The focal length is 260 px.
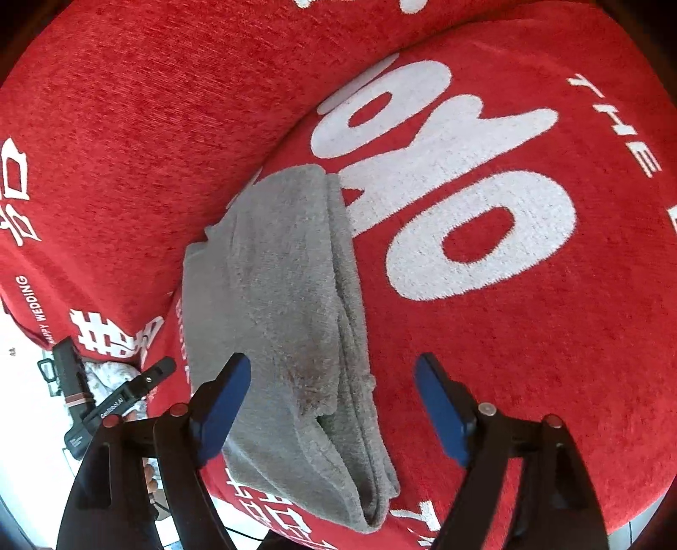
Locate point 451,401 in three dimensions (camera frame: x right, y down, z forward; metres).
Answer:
(0.042, 0.040, 0.081)

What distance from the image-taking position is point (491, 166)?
5.20 inches

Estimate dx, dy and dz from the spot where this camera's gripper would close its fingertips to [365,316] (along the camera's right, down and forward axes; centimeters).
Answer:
(2.2, -1.6, 5.5)

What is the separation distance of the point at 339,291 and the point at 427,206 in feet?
0.27

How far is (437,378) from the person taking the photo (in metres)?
0.10

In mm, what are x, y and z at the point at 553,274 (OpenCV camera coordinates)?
(123, -7, 109)

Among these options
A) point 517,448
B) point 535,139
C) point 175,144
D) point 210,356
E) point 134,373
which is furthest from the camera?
point 134,373

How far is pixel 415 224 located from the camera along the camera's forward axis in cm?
16.6

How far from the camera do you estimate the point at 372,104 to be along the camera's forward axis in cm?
18.8

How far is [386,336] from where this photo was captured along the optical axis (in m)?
0.17

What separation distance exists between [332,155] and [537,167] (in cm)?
16.7

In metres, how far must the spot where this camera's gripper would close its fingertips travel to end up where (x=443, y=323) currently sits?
0.07

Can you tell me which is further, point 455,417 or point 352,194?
point 352,194

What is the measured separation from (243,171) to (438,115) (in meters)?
0.19

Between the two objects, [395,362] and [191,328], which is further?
[191,328]

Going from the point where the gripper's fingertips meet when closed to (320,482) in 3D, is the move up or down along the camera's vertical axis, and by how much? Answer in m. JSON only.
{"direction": "down", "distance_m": 0.095}

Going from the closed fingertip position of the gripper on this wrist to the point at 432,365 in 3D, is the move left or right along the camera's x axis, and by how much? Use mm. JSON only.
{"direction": "right", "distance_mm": 41}

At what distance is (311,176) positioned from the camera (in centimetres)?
17.6

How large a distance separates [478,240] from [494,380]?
83 millimetres

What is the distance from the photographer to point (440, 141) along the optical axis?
0.512 feet

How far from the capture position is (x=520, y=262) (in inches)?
4.79

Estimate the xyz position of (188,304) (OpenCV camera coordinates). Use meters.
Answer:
(-0.170, 0.020, 0.274)

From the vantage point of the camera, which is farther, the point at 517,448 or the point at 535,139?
the point at 535,139

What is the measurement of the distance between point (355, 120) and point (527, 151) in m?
0.14

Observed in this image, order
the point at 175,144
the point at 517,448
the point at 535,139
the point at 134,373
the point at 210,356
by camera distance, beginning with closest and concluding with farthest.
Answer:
the point at 517,448 → the point at 535,139 → the point at 175,144 → the point at 210,356 → the point at 134,373

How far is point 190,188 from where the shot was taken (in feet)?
0.73

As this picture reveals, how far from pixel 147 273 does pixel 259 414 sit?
290 millimetres
